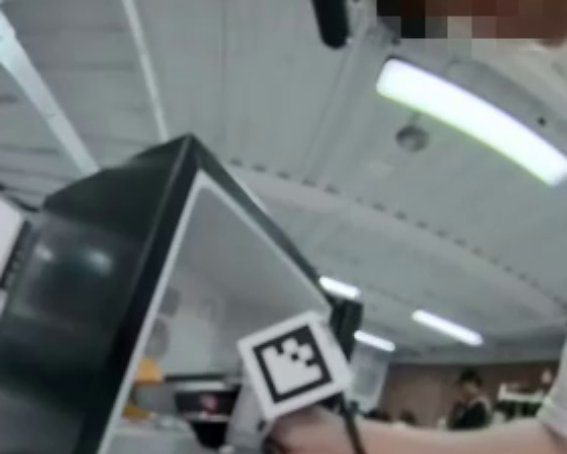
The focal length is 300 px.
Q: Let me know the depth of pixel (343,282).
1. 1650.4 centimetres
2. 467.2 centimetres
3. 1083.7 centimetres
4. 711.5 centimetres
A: 2. 467.2 centimetres
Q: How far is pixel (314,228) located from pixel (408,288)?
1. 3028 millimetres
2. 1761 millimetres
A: 2. 1761 millimetres
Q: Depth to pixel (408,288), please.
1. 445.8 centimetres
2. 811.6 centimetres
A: 1. 445.8 centimetres
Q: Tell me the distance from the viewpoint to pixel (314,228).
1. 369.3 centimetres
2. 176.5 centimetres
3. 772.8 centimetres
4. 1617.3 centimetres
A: 1. 369.3 centimetres
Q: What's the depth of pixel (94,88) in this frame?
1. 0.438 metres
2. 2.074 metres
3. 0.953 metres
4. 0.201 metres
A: 3. 0.953 metres
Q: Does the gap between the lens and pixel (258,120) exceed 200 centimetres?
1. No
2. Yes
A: 2. Yes
